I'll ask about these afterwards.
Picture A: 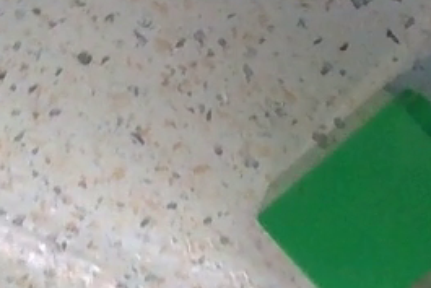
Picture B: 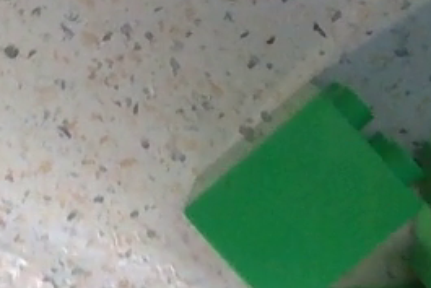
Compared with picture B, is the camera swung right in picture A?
no
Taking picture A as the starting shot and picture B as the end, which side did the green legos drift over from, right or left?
right
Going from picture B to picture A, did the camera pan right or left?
left
